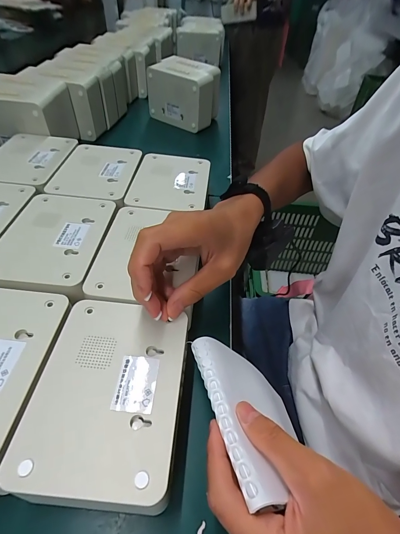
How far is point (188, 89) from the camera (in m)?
0.62
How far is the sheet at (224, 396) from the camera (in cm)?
22.0
